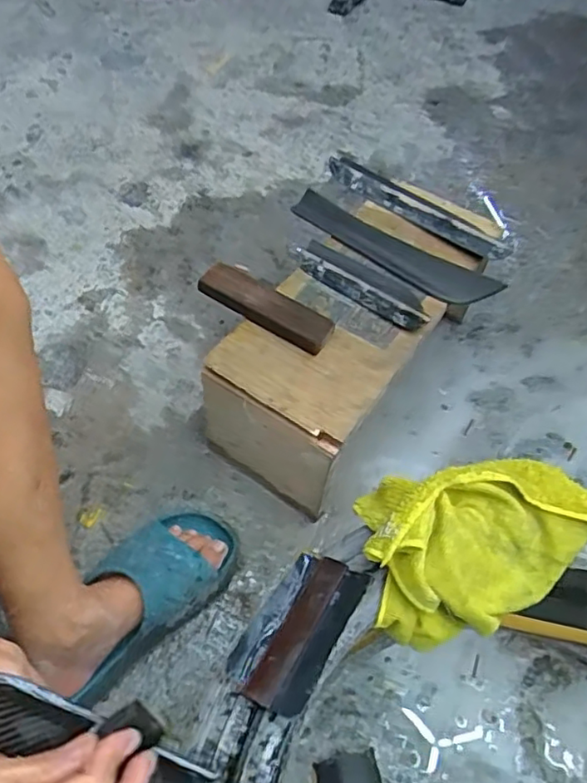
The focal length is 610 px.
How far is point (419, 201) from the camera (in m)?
0.800
